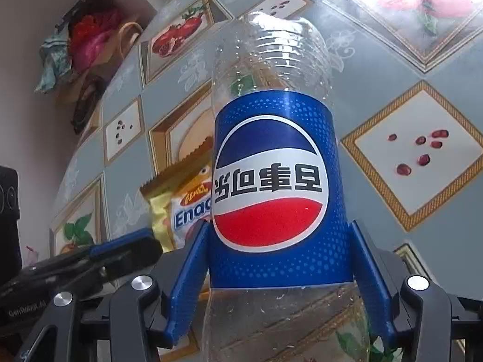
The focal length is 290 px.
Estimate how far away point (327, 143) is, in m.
0.116
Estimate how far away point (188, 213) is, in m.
0.164
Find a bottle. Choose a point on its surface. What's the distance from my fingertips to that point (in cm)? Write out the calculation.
Where the fingertips would meet: pixel (285, 238), depth ≈ 12.9 cm
Bottle: pixel (286, 327), depth ≈ 8.7 cm
Ahead = object depth - fingertip depth = 8.7 - 12.9 = -4.2 cm
Right of the fingertips ≈ 0.0 cm
Down from the fingertips ≈ 2.2 cm
Distance = √(ahead² + right² + down²) = √((-4.2)² + 0.0² + 2.2²) = 4.7 cm
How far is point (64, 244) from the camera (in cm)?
22.6
